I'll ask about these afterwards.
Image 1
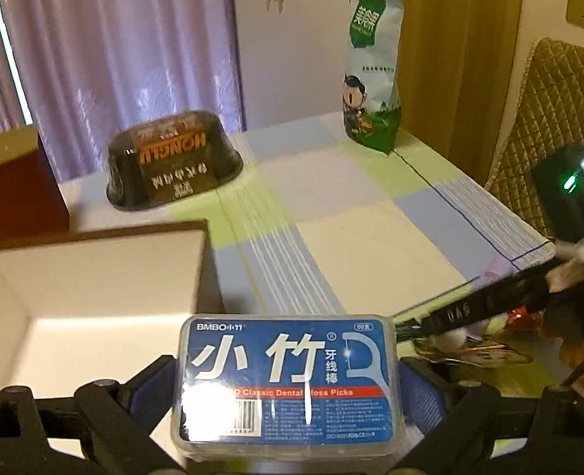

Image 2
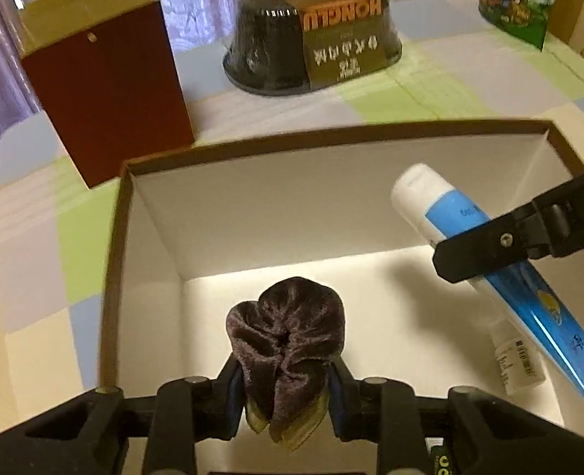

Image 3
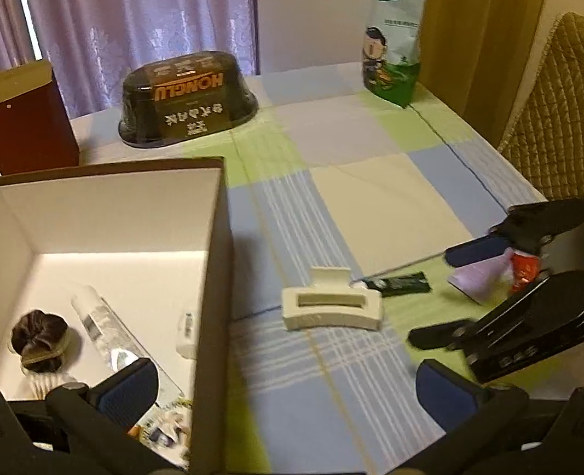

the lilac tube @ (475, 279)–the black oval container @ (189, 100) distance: 16.6 in.
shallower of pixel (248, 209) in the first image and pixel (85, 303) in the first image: Pixel (85, 303) in the first image.
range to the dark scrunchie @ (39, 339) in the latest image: 11.6 in.
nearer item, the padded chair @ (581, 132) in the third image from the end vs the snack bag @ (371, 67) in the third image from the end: The snack bag.
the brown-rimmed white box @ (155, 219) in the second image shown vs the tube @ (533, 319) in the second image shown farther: The brown-rimmed white box.
